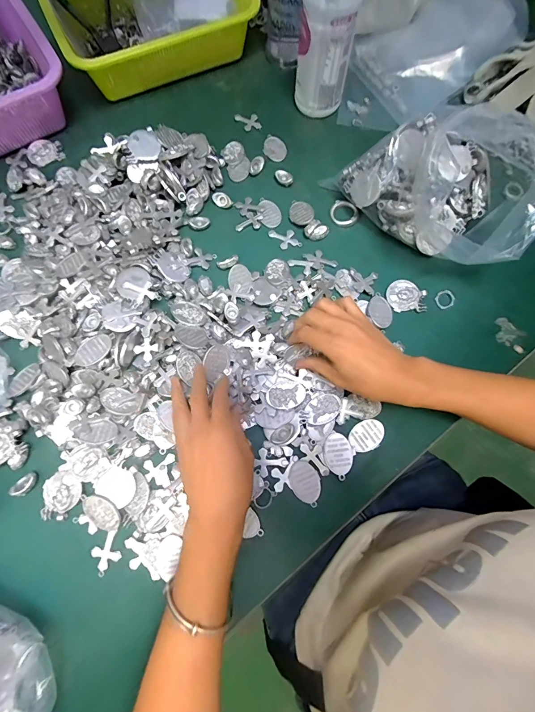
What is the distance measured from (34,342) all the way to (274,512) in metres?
0.328

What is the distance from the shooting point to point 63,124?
47.5cm

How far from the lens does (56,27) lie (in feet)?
1.425

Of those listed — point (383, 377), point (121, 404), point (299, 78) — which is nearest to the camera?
point (383, 377)

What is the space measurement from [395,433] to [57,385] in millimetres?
364

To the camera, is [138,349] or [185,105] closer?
[138,349]

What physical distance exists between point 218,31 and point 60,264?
388 millimetres

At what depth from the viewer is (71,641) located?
0.329 m

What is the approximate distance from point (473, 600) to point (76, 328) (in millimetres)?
416

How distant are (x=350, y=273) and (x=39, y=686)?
1.618 ft

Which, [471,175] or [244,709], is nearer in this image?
[471,175]

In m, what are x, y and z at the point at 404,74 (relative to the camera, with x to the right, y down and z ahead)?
(0.198, -0.406, 0.500)

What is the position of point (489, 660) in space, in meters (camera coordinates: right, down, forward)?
(0.115, 0.158, 0.180)

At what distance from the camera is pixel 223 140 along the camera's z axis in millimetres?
483

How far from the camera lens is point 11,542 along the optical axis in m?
0.344

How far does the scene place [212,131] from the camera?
487mm

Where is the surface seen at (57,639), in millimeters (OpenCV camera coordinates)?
(-197, 267, 326)

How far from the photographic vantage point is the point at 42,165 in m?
0.468

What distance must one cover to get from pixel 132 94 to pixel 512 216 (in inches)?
20.93

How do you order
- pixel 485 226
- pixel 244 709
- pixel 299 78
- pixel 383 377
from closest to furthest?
pixel 383 377 → pixel 485 226 → pixel 299 78 → pixel 244 709

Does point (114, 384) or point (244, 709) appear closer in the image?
point (114, 384)

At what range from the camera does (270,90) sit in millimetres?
510

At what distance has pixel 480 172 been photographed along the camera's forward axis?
0.405 metres
